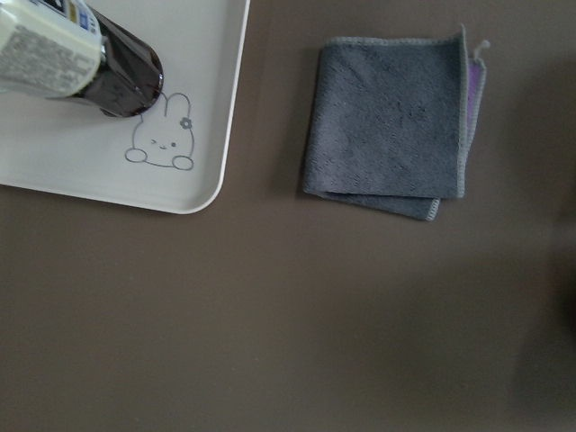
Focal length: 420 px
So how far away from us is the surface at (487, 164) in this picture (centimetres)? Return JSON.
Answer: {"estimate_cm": 33.8}
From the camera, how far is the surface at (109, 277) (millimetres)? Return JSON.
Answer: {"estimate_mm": 371}
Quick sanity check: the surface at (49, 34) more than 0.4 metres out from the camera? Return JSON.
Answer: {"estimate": false}
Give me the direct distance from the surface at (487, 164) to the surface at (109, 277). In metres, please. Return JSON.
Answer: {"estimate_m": 0.337}
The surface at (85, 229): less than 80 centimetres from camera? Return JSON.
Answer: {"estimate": true}
